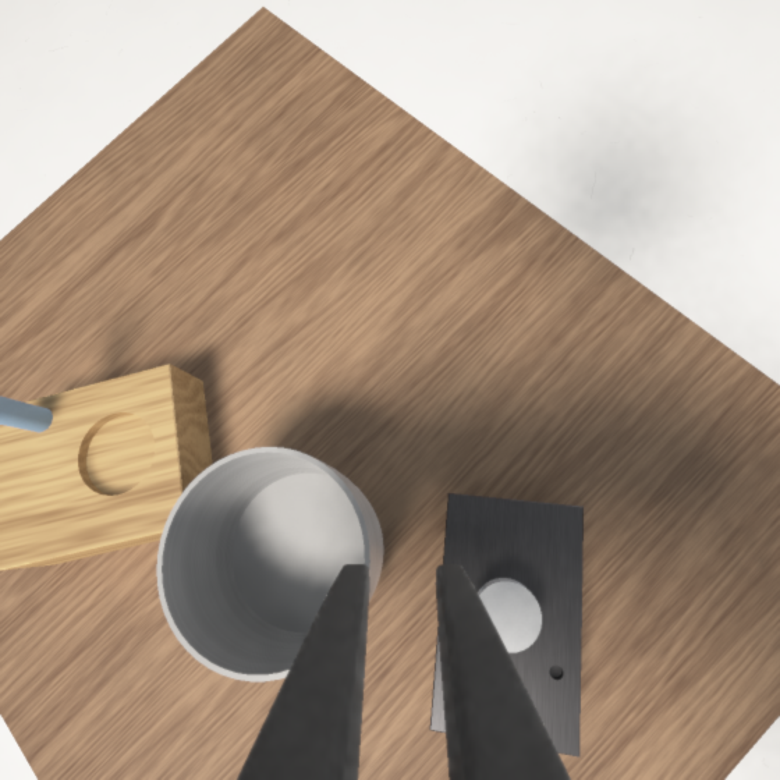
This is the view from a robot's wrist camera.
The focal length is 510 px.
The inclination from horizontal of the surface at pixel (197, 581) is 87°.
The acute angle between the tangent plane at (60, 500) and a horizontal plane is 0°.
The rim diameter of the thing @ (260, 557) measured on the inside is 7cm.
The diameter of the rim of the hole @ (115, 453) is 3cm.
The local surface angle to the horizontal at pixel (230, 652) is 88°.
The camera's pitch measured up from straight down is 17°.
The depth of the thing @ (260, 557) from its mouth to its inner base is 5cm.
